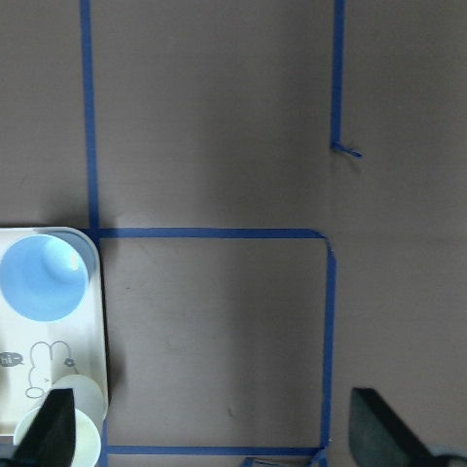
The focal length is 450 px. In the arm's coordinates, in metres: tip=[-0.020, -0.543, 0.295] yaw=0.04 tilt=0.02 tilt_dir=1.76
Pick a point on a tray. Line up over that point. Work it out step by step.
Tray: at (34, 359)
Going straight down, the gripper lands at: (197, 264)
Error right in the picture ≈ -0.173 m
Error up in the picture ≈ -0.099 m
Picture right, in the arm's axes = (cos(yaw), sin(yaw)) = (cos(0.04), sin(0.04)) = (0.999, 0.040)
Picture up, in the arm's axes = (-sin(yaw), cos(yaw)) = (-0.040, 0.999)
Move = error right · picture right + error up · picture up = -0.173 · (0.999, 0.040) + (-0.099) · (-0.040, 0.999) = (-0.169, -0.106) m
Goal = tip + move = (-0.020, -0.543) + (-0.169, -0.106) = (-0.189, -0.649) m
Distance to move = √((-0.169)² + (-0.106)²) = 0.199 m
Lined up before the move (within 0.02 m)? 0.199 ≥ 0.02, so no
